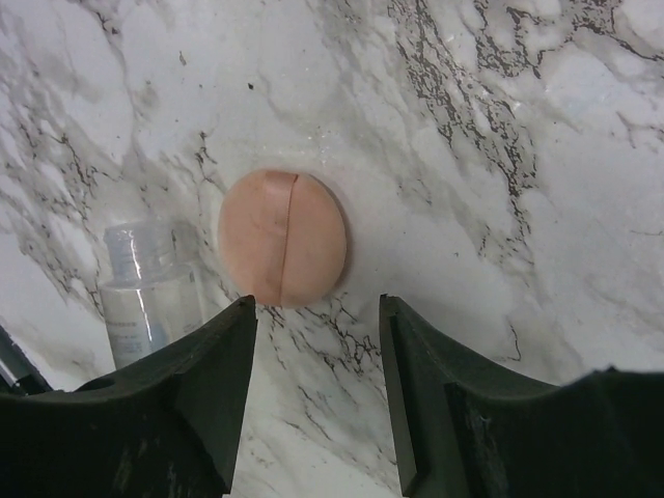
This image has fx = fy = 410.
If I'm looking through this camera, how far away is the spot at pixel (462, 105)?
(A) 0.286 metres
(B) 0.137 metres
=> B
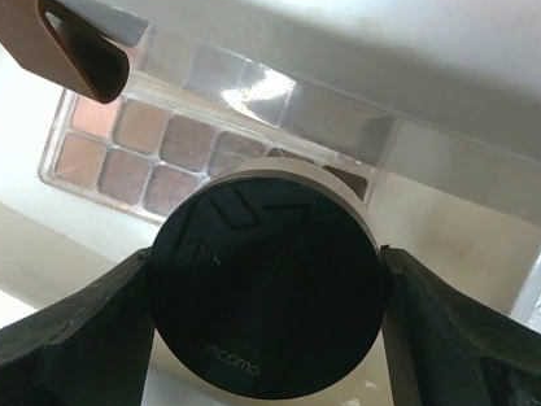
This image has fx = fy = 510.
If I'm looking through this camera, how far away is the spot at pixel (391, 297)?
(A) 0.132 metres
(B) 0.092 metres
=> A
